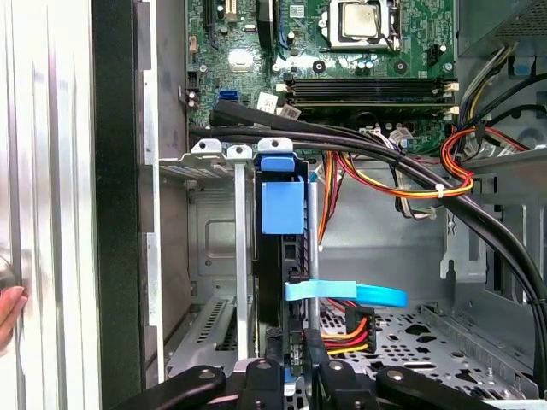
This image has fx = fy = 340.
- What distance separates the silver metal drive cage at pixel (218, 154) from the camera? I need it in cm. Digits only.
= 17.3
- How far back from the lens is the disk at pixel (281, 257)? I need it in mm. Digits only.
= 174
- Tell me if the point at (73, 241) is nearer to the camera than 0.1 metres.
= No
